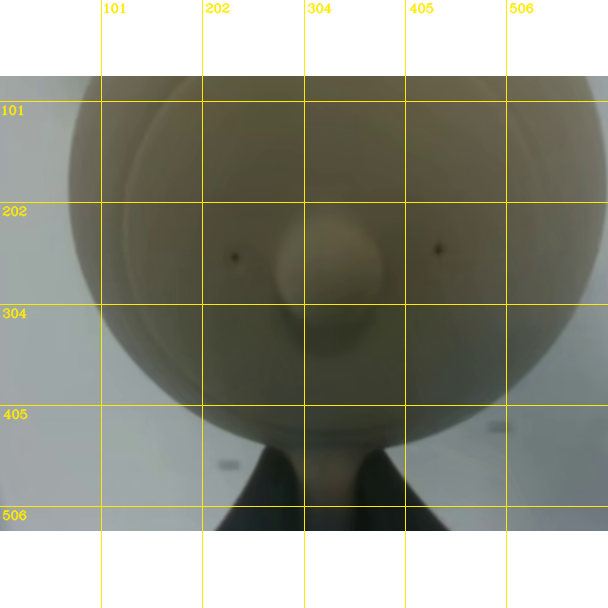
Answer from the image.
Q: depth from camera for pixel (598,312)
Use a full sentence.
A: Looking through the camera, pixel (598,312) is about 22.1 cm away.
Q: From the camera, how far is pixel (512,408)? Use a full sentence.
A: Pixel (512,408) sits 25.1 cm from the camera.
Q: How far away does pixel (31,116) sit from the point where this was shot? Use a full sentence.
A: In this image, the depth of pixel (31,116) is roughly 27.5 cm.
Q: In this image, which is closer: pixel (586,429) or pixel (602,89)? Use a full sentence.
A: Measured from the camera, the closer of pixel (586,429) and pixel (602,89) is pixel (602,89).
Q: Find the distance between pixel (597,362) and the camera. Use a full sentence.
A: The estimated depth of pixel (597,362) from the camera is 22.9 cm.
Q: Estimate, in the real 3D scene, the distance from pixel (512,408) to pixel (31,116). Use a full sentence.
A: From pixel (512,408) to pixel (31,116) it is 23.5 cm.
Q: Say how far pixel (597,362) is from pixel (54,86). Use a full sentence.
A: The distance separating pixel (597,362) and pixel (54,86) is roughly 23.9 cm.
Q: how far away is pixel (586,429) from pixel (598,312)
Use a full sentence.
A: Pixel (598,312) and pixel (586,429) sit about 4.9 cm from each other.
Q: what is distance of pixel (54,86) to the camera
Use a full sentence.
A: The distance from the camera to pixel (54,86) comes out to 26.6 cm.
